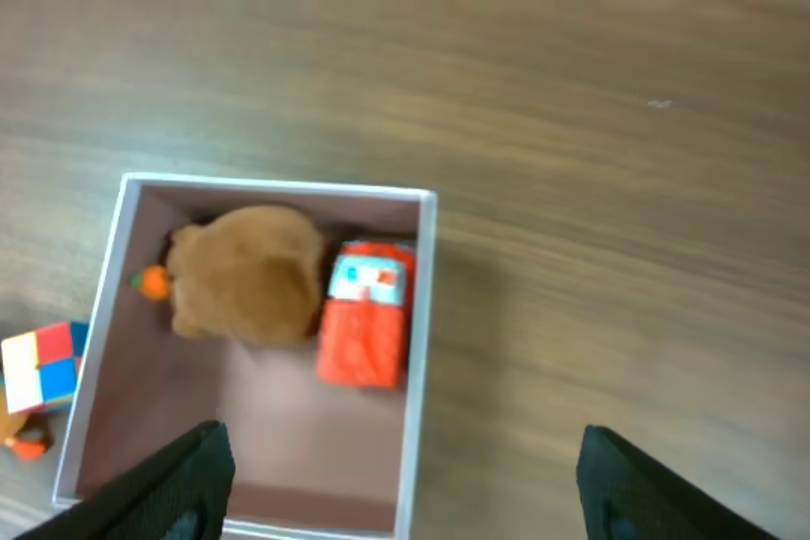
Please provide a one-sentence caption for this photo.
A gripper is positioned above a wooden surface and an open container holding a few items.
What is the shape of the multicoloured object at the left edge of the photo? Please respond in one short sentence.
The multicoloured object is shaped like a cube.
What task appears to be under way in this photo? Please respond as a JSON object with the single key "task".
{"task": "placing objects into or removing them from an open box"}
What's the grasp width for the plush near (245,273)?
~0.099 m.
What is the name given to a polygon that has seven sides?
A heptagon
